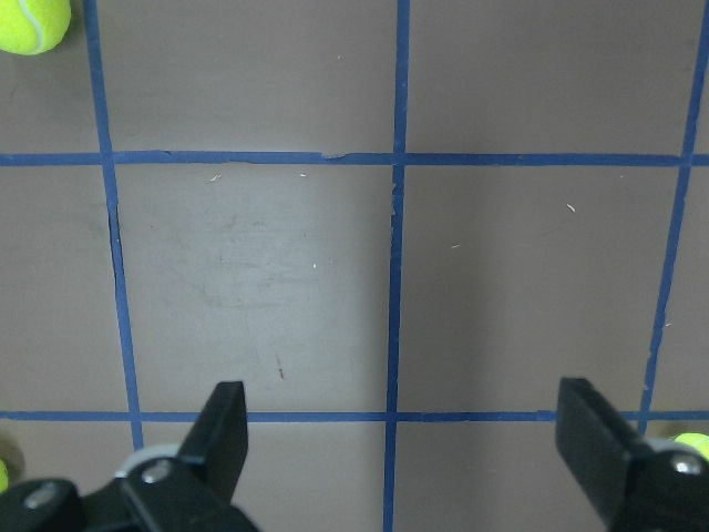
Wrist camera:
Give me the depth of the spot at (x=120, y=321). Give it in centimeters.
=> around 46.1 centimeters
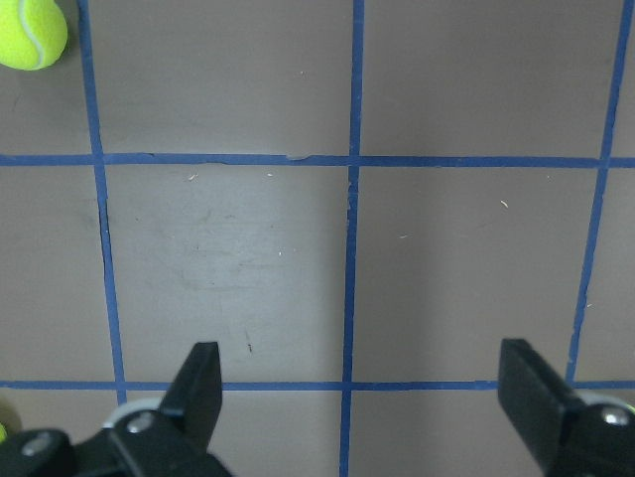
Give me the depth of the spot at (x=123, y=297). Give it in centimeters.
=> around 46.7 centimeters
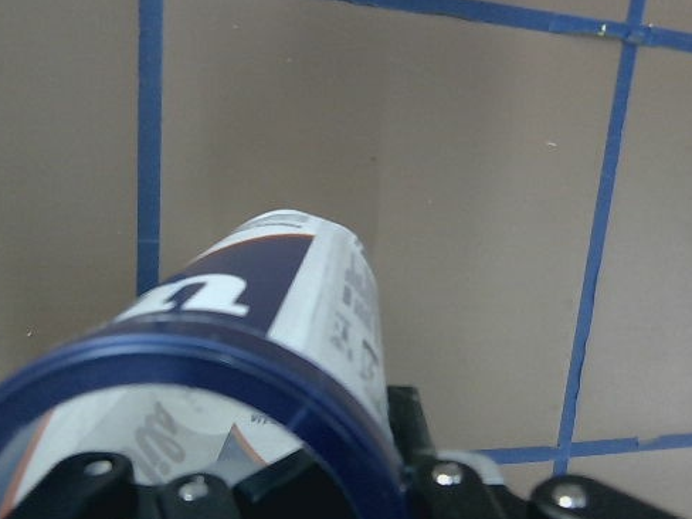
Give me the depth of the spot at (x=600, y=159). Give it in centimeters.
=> around 35.8 centimeters
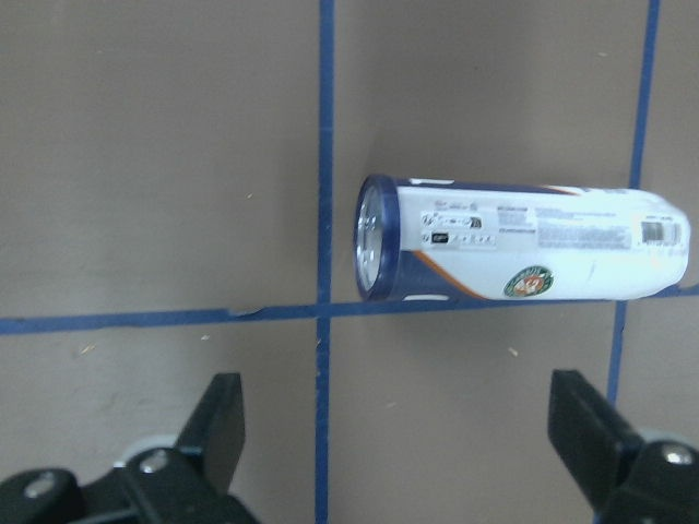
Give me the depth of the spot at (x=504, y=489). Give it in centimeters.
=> around 41.3 centimeters
